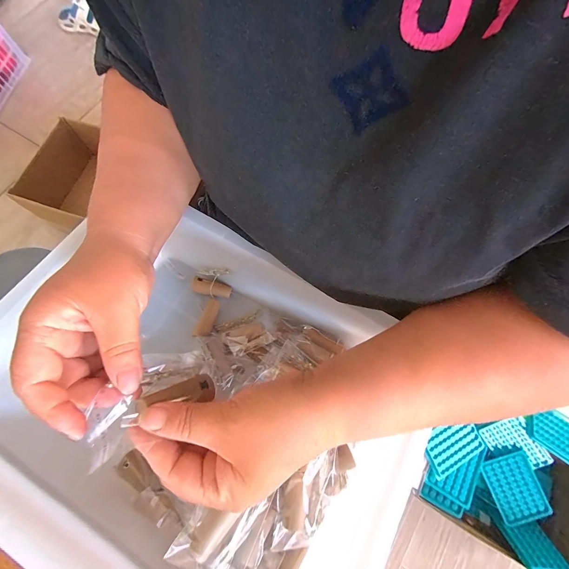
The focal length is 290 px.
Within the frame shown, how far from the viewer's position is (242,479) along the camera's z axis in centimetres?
16.5

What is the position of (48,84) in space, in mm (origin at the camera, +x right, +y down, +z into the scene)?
(-900, -760, 1112)

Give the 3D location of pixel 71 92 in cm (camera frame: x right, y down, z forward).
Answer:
(-78.0, -70.3, 107.1)

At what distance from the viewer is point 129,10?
194 millimetres

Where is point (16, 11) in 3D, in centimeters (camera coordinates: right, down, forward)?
(-110.7, -113.0, 120.8)

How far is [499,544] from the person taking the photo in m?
0.57

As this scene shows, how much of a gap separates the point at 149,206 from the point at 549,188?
0.818ft

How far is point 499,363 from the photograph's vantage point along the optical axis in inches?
7.44

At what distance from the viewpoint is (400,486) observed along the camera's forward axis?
0.22 meters

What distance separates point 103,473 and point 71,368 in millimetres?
186

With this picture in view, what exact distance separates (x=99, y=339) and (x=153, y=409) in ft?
0.18

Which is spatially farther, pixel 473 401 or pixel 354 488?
pixel 354 488

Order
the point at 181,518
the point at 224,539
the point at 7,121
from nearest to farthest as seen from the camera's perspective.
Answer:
the point at 224,539 → the point at 181,518 → the point at 7,121

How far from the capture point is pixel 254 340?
0.33 metres

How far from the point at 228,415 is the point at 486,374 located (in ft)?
0.54

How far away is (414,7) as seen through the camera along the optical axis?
0.13m

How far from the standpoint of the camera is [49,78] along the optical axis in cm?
112.6

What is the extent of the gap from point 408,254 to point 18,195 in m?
1.01

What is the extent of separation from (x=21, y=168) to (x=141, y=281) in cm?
117.5

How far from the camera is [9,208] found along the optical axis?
0.88 meters

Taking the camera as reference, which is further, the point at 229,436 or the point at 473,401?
the point at 473,401

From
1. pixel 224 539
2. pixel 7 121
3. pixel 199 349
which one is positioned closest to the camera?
pixel 224 539

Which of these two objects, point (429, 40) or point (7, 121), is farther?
point (7, 121)
